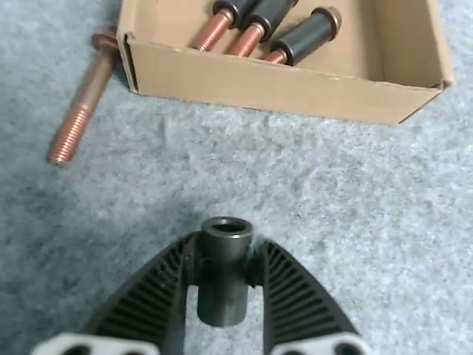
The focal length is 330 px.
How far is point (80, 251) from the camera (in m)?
0.14
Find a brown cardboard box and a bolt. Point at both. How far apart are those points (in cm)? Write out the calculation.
Brown cardboard box: pixel (386, 66), depth ≈ 20.7 cm
Bolt: pixel (79, 114), depth ≈ 15.6 cm
Difference in the image plane ≈ 17.0 cm
Depth difference = 20.7 - 15.6 = 5.1 cm
Distance = sqrt(difference in the image plane^2 + depth difference^2) = sqrt(17.0^2 + 5.1^2) = 17.7 cm
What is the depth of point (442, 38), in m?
0.17
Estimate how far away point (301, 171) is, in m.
0.17
